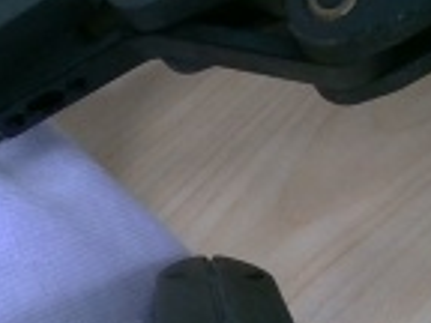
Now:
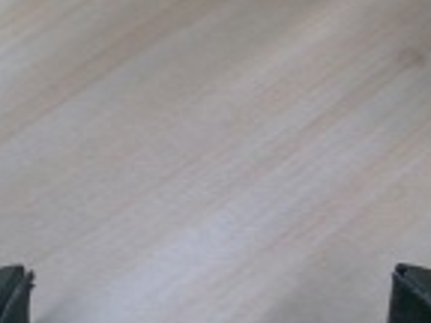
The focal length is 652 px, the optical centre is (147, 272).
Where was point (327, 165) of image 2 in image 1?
out of view
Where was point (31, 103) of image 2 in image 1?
out of view
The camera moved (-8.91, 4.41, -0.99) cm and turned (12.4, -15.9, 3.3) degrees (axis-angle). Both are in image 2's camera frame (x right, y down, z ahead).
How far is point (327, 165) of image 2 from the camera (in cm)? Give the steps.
Same point in image 1: out of view, so can't triangulate
Depth by eye: about 13.1 cm
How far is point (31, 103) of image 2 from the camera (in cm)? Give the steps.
Same point in image 1: out of view, so can't triangulate
Depth by eye: about 13.3 cm
